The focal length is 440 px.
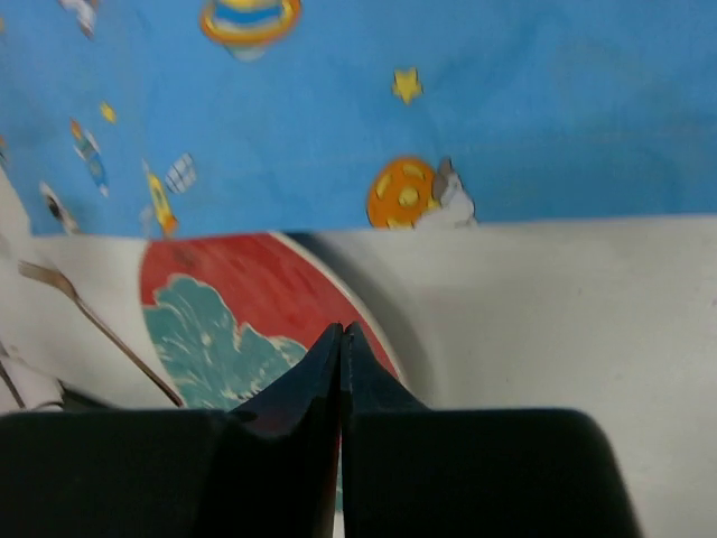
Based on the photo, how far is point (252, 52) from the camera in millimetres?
202

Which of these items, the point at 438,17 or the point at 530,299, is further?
the point at 530,299

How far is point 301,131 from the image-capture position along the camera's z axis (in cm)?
20.6

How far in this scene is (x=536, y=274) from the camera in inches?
6.94

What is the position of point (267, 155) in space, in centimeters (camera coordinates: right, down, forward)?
(-4.7, -5.9, 22.3)

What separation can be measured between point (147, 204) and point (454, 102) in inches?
8.84

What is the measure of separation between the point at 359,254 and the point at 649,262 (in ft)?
0.399

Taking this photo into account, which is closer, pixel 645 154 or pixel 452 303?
pixel 645 154

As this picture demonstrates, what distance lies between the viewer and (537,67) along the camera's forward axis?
0.145m

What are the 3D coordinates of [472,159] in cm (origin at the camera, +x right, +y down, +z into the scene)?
(4.3, -4.3, 17.0)

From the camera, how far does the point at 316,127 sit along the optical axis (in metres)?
0.201

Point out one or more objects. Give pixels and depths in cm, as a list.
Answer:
- fork (95, 325): 43.5 cm

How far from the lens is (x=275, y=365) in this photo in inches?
11.09

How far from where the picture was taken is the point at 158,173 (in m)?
0.277

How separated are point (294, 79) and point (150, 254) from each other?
0.517 ft

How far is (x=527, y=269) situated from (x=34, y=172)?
0.397m

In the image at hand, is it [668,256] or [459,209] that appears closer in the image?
[668,256]

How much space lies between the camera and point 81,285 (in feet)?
1.350
